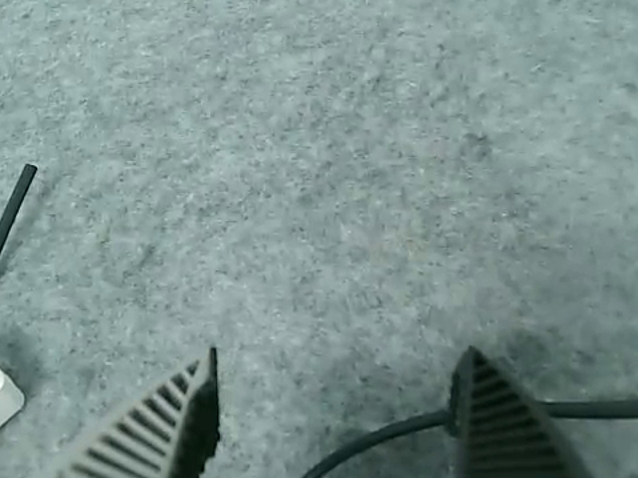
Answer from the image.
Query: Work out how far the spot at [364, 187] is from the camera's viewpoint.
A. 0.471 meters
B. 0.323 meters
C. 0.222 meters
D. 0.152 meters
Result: C
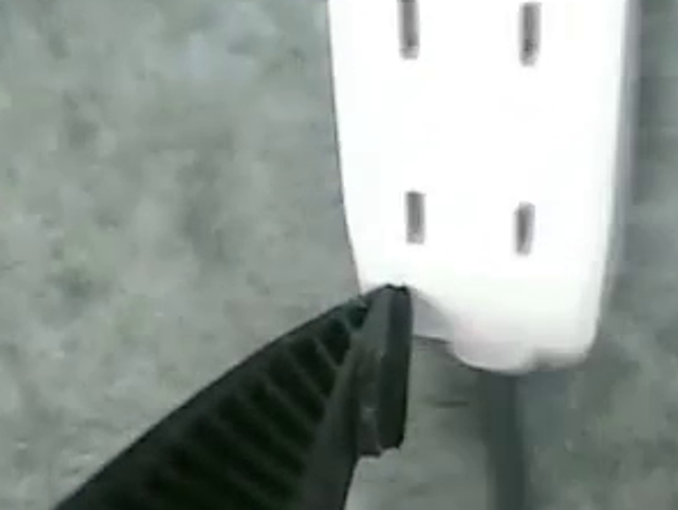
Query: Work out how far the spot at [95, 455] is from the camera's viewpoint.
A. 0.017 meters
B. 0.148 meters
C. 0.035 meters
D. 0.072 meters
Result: B
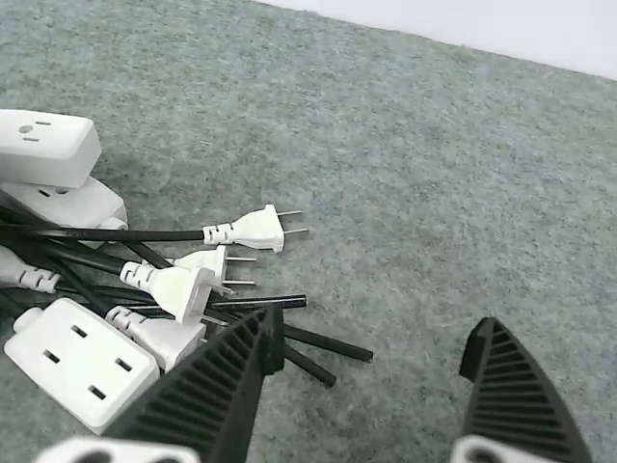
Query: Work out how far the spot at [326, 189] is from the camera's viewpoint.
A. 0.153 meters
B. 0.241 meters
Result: B
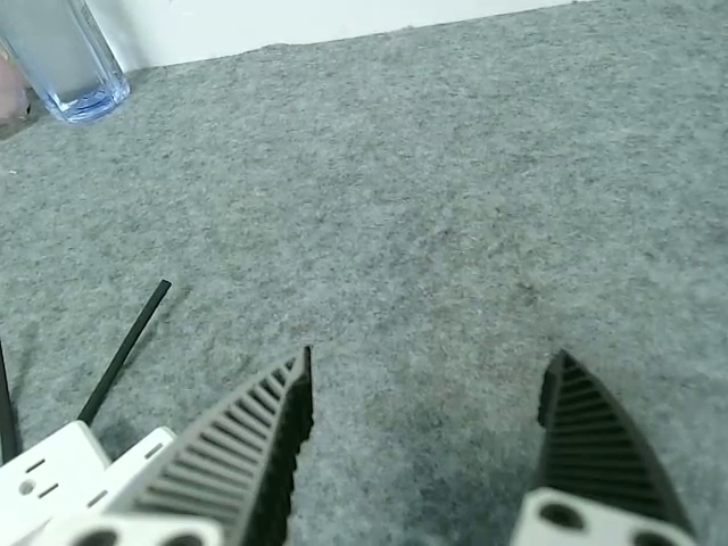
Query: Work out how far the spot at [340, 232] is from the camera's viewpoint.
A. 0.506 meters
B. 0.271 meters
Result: B
